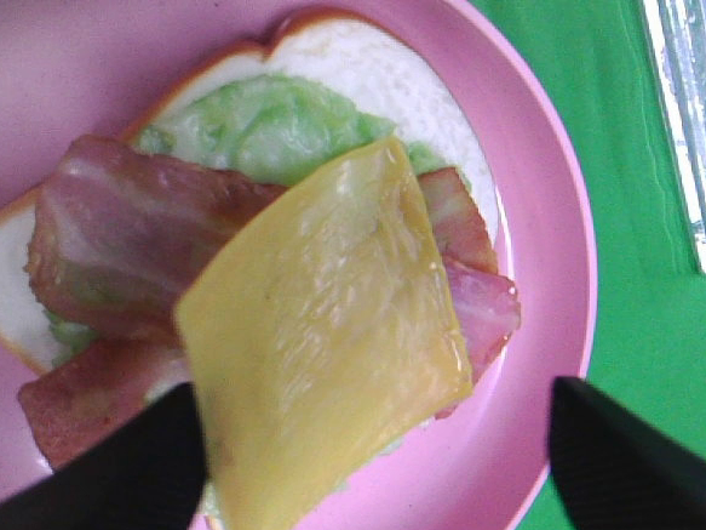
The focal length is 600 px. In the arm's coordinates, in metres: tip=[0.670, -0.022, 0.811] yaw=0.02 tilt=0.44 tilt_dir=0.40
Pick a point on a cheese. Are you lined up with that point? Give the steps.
Cheese: at (327, 352)
Spot straight below the gripper: (330, 373)
Offset right in the image ≈ 0.000 m
Offset up in the image ≈ 0.006 m
Image right, in the arm's axes = (cos(yaw), sin(yaw)) = (cos(0.02), sin(0.02)) = (1.000, 0.020)
Image up, in the arm's axes = (-sin(yaw), cos(yaw)) = (-0.020, 1.000)
Move = offset right * image right + offset up * image up = 0.000 * (1.000, 0.020) + 0.006 * (-0.020, 1.000) = (0.000, 0.006) m
Target = tip + move = (0.670, -0.022) + (0.000, 0.006) = (0.670, -0.016) m
Distance to move = sqrt(0.000^2 + 0.006^2) = 0.006 m
Lined up (within 0.02 m)? 0.006 < 0.02, so yes
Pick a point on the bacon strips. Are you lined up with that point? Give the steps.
Bacon strips: at (126, 237)
Spot straight below the gripper: (330, 373)
Offset right in the image ≈ -0.042 m
Offset up in the image ≈ 0.033 m
Image right, in the arm's axes = (cos(yaw), sin(yaw)) = (cos(0.02), sin(0.02)) = (1.000, 0.020)
Image up, in the arm's axes = (-sin(yaw), cos(yaw)) = (-0.020, 1.000)
Move = offset right * image right + offset up * image up = -0.042 * (1.000, 0.020) + 0.033 * (-0.020, 1.000) = (-0.043, 0.032) m
Target = tip + move = (0.670, -0.022) + (-0.043, 0.032) = (0.627, 0.010) m
Distance to move = sqrt((-0.043)^2 + 0.032^2) = 0.054 m
Lined up (within 0.02 m)? 0.054 >= 0.02, so no
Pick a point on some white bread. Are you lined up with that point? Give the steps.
White bread: at (374, 74)
Spot straight below the gripper: (330, 373)
Offset right in the image ≈ 0.021 m
Offset up in the image ≈ 0.074 m
Image right, in the arm's axes = (cos(yaw), sin(yaw)) = (cos(0.02), sin(0.02)) = (1.000, 0.020)
Image up, in the arm's axes = (-sin(yaw), cos(yaw)) = (-0.020, 1.000)
Move = offset right * image right + offset up * image up = 0.021 * (1.000, 0.020) + 0.074 * (-0.020, 1.000) = (0.020, 0.074) m
Target = tip + move = (0.670, -0.022) + (0.020, 0.074) = (0.690, 0.052) m
Distance to move = sqrt(0.020^2 + 0.074^2) = 0.077 m
Lined up (within 0.02 m)? 0.077 >= 0.02, so no
